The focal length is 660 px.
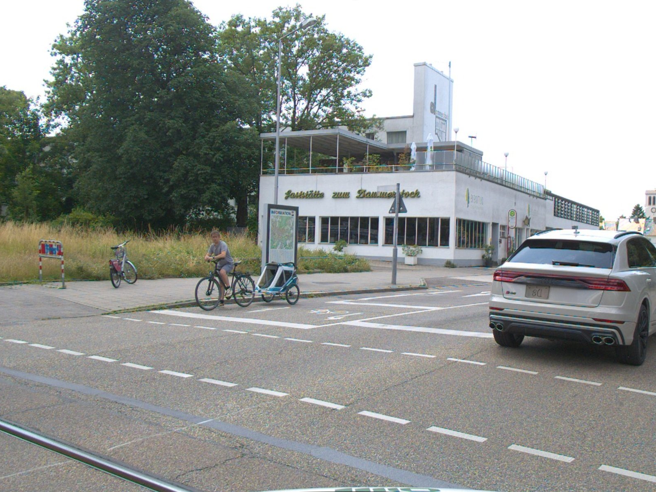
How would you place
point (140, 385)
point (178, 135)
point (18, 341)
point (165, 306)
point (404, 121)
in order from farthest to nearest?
point (404, 121)
point (178, 135)
point (165, 306)
point (18, 341)
point (140, 385)

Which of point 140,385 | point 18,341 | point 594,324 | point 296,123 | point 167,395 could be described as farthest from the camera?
point 296,123

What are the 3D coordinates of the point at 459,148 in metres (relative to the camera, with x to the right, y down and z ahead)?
(8.59, -6.03, 42.82)

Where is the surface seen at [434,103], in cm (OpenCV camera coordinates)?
(1050, -1339, 6497)

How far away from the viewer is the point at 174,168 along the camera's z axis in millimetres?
41330

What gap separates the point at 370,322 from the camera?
40.2 feet

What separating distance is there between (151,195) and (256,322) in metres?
33.8

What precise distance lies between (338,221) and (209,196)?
8.03 m

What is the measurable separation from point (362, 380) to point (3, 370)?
4079 millimetres

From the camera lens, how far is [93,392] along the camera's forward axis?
6.54m

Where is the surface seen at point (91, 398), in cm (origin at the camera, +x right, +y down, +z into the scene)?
(-222, 137, 634)

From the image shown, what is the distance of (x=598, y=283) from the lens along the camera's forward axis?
7.90m

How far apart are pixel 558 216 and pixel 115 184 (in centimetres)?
5419

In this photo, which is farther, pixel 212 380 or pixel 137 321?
pixel 137 321

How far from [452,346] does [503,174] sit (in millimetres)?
35408

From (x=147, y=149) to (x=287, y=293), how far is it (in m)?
28.0

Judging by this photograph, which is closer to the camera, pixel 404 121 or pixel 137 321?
pixel 137 321

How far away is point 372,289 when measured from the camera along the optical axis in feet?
68.3

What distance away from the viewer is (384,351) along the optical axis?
9025 mm

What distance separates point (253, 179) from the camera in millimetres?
41920

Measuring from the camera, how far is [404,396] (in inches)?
258

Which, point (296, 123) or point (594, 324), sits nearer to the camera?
point (594, 324)

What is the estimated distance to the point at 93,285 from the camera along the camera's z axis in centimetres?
1796
